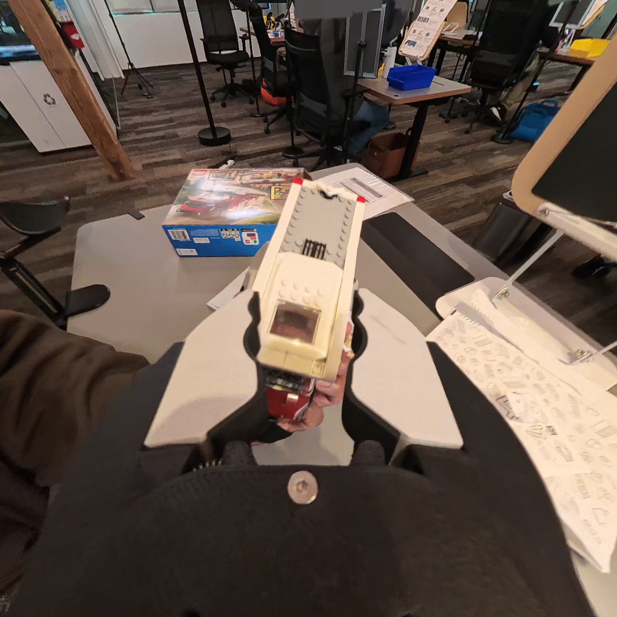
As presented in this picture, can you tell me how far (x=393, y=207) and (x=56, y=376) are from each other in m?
0.69

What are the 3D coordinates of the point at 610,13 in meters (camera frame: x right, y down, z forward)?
(4.626, -4.533, 3.971)

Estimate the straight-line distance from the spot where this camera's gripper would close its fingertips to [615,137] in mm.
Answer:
424

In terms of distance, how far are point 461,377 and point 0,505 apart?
15.88 inches

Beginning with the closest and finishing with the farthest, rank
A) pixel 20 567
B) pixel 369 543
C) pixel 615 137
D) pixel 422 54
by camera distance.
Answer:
pixel 369 543, pixel 20 567, pixel 615 137, pixel 422 54

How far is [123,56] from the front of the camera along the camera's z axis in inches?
186.04

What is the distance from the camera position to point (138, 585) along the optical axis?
39mm

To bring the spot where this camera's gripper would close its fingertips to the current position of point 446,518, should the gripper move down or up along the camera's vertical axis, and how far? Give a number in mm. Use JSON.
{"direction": "down", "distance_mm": 46}

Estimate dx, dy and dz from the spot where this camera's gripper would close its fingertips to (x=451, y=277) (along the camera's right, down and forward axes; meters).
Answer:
(0.275, -0.052, 0.354)

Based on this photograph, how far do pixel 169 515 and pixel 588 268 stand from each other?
2434 mm

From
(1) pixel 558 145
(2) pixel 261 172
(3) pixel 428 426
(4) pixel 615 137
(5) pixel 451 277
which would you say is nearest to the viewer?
(3) pixel 428 426

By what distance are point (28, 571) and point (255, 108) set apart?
4.81 m

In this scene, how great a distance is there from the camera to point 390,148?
2.59 meters

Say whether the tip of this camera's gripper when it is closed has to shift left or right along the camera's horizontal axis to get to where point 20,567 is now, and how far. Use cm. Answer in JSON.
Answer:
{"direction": "left", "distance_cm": 26.6}

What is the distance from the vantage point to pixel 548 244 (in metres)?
0.38

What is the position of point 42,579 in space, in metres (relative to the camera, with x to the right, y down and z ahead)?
(-0.043, 0.044, 0.042)

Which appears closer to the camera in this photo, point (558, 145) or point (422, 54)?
point (558, 145)

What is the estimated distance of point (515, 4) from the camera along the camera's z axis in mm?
2450

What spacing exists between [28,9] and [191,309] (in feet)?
8.99

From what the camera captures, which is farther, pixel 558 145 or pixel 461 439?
pixel 558 145

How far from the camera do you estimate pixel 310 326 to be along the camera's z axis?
0.16 m

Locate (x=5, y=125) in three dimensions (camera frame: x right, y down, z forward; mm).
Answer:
(-3683, -2219, 3145)

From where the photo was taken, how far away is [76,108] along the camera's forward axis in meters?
2.04

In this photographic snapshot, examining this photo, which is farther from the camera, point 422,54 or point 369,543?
point 422,54

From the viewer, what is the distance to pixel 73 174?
2552 millimetres

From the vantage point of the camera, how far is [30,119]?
2610 mm
